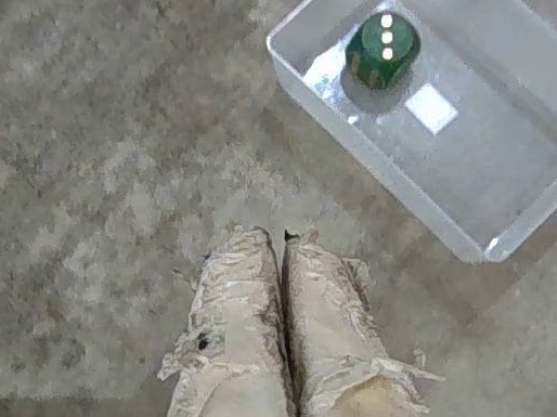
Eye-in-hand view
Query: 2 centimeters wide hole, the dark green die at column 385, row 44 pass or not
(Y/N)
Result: N
